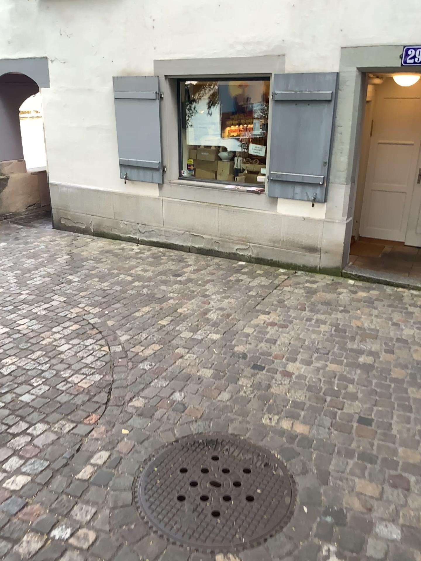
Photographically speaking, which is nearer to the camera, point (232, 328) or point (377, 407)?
point (377, 407)

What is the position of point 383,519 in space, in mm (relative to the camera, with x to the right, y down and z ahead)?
(719, 1012, 1934)

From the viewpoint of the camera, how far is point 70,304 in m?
4.32

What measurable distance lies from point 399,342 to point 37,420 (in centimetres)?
252

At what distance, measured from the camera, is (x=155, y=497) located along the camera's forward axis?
206 cm

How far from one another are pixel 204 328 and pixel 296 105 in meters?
2.45

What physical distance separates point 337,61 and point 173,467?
12.5 ft

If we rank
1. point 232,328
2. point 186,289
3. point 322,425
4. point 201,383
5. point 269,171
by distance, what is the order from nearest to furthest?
point 322,425 → point 201,383 → point 232,328 → point 186,289 → point 269,171

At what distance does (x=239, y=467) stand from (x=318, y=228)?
324 centimetres

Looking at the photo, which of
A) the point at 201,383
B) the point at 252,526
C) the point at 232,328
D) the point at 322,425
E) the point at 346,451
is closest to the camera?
the point at 252,526

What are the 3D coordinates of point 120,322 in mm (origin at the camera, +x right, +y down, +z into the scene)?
(-745, 400, 3922)

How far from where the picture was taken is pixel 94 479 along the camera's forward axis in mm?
2160

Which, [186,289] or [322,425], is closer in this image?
[322,425]

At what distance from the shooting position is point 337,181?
185 inches

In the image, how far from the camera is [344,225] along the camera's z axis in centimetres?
486

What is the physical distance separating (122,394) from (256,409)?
817 mm

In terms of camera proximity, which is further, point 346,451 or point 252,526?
point 346,451

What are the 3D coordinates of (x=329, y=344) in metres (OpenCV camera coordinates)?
(0.88, 0.51, 3.44)

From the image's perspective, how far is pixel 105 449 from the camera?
2.37m

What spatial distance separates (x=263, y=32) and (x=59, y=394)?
3.92 m

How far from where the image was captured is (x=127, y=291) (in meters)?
4.58

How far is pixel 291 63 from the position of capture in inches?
178

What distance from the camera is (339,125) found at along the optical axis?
14.8 feet
